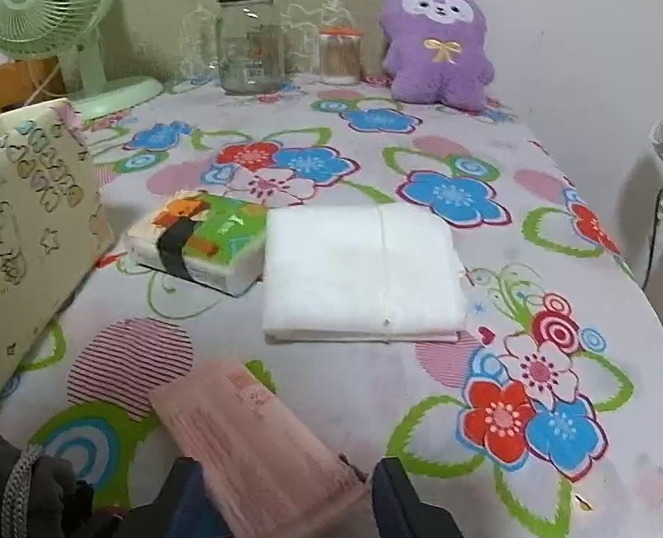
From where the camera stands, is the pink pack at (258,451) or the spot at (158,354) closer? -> pink pack at (258,451)
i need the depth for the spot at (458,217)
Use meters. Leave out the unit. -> 0.278
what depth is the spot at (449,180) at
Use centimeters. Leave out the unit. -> 32.5
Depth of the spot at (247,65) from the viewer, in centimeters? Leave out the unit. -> 49.9
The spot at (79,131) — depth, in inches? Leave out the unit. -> 7.8
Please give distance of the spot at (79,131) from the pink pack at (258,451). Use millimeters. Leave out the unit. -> 185
